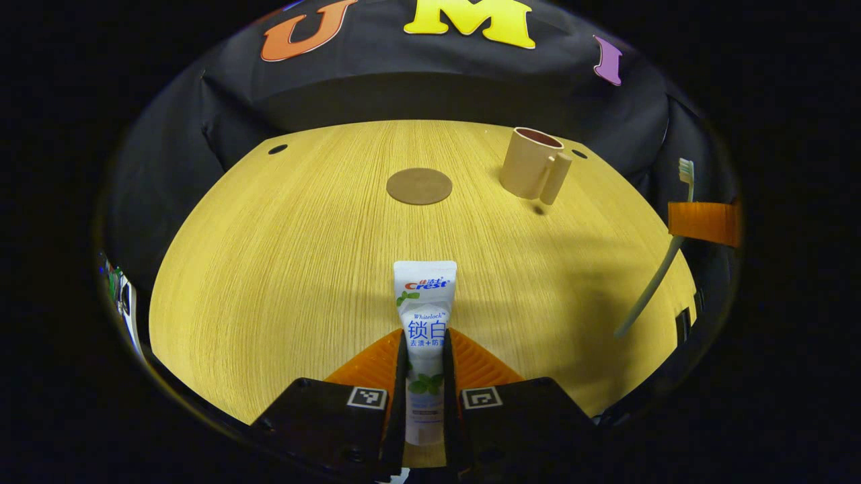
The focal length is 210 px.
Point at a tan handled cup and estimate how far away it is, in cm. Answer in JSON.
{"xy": [536, 163], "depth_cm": 21.5}
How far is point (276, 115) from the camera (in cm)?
34.9
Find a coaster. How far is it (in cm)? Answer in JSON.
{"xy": [420, 185], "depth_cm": 25.9}
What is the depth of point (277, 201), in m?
0.235
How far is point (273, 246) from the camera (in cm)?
18.9
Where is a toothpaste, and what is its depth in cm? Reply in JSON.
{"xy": [422, 277], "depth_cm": 14.7}
